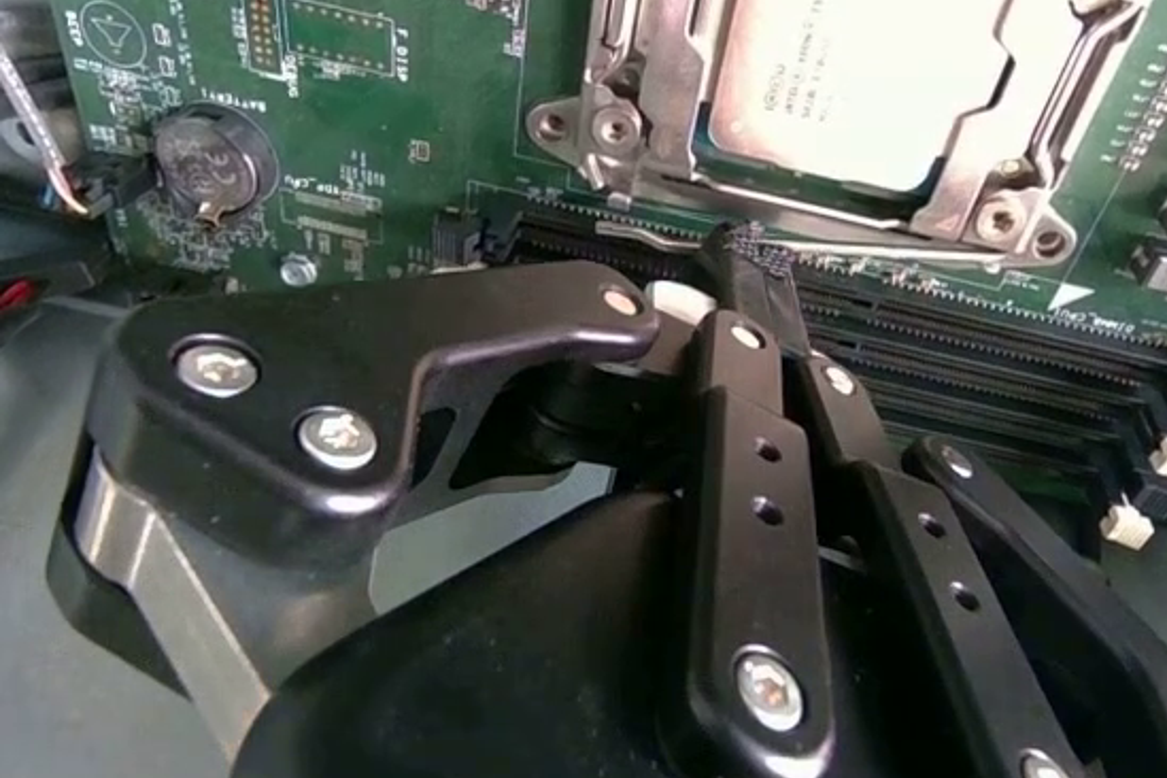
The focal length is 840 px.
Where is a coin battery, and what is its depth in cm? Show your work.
Position in the image: (203, 164)
Edges: (186, 107), (240, 213)
Span in the image = sqrt((240 - 186)^2 + (213 - 107)^2) = 119 px
Physical span ≈ 2.2 cm
Depth = focal length * physical span / span in the image = 840 * 2.2 / 119 = 15.5 cm
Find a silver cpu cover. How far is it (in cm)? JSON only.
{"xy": [1076, 66], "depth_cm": 13.2}
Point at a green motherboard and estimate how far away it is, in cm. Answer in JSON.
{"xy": [385, 56], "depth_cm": 15.1}
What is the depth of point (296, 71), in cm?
15.5
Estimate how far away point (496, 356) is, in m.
0.094
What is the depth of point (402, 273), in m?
0.180
